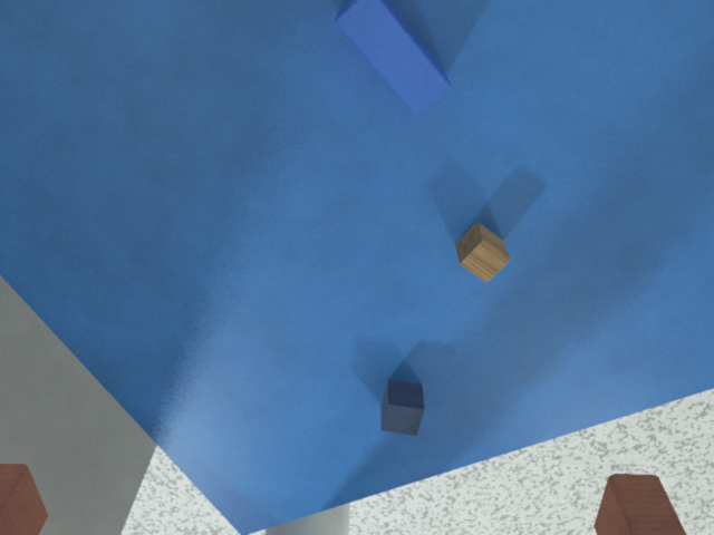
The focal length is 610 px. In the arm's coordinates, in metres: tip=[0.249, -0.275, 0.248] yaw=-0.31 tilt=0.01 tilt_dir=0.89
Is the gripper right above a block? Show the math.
Block: pixel (394, 51)
Going straight down, the gripper lands at: (358, 75)
Offset right in the image ≈ 0.020 m
Offset up in the image ≈ 0.019 m
Image right, in the arm's axes = (cos(yaw), sin(yaw)) = (cos(-0.31), sin(-0.31)) = (0.952, -0.305)
Image up, in the arm's axes = (-sin(yaw), cos(yaw)) = (0.305, 0.952)
Move = offset right × image right + offset up × image up = 0.020 × (0.952, -0.305) + 0.019 × (0.305, 0.952) = (0.025, 0.012) m
Target = tip + move = (0.249, -0.275) + (0.025, 0.012) = (0.274, -0.263) m
Distance to move = √(0.025² + 0.012²) = 0.028 m
Lined up (within 0.02 m)? 0.028 ≥ 0.02, so no
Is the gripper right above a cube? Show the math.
Cube: pixel (402, 407)
Going straight down, the gripper lands at: (358, 75)
Offset right in the image ≈ 0.032 m
Offset up in the image ≈ -0.241 m
Image right, in the arm's axes = (cos(yaw), sin(yaw)) = (cos(-0.31), sin(-0.31)) = (0.952, -0.305)
Image up, in the arm's axes = (-sin(yaw), cos(yaw)) = (0.305, 0.952)
Move = offset right × image right + offset up × image up = 0.032 × (0.952, -0.305) + (-0.241) × (0.305, 0.952) = (-0.043, -0.239) m
Target = tip + move = (0.249, -0.275) + (-0.043, -0.239) = (0.206, -0.514) m
Distance to move = √((-0.043)² + (-0.239)²) = 0.243 m
Lined up (within 0.02 m)? 0.243 ≥ 0.02, so no
